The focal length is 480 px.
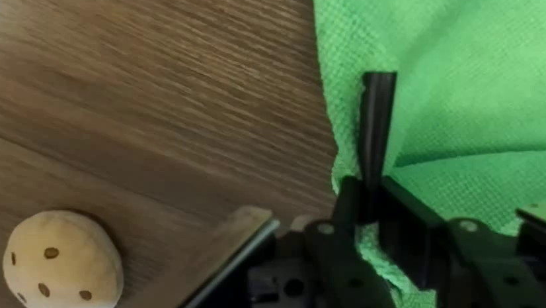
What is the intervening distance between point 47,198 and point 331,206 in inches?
5.02

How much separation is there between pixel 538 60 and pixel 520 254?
0.330 ft

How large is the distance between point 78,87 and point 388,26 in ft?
0.420

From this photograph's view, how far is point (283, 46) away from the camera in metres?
0.193

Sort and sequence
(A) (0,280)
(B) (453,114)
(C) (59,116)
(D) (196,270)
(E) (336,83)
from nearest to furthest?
(D) (196,270)
(E) (336,83)
(B) (453,114)
(C) (59,116)
(A) (0,280)

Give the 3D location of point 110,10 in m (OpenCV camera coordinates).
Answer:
(-0.064, -0.057, 0.195)

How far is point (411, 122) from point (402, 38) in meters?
0.034

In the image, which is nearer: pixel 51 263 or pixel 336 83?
pixel 336 83

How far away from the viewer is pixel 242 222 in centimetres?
12.5

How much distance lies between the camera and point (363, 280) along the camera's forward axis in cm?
9.7

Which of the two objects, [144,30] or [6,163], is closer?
[144,30]

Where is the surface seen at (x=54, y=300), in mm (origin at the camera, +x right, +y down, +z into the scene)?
(-90, 60, 203)

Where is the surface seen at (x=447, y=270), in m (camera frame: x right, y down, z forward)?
(0.039, 0.026, 0.107)

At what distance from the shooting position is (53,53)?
0.203 meters

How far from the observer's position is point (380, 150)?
0.160 meters

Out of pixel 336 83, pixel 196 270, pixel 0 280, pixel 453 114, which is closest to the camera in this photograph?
pixel 196 270

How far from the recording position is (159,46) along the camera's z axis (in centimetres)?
19.8

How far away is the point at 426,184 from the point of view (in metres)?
0.187

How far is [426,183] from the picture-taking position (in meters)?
0.187

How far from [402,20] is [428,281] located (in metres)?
0.095

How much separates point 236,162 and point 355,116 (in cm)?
6.2

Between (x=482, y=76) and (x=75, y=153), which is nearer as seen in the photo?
(x=482, y=76)

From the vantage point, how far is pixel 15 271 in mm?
204
